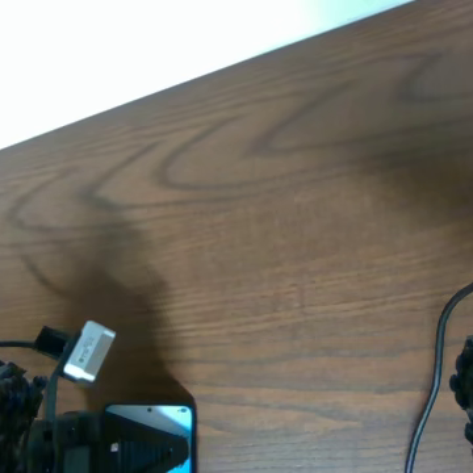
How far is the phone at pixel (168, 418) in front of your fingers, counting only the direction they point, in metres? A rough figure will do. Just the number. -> 0.18
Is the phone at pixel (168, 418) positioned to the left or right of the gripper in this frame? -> left
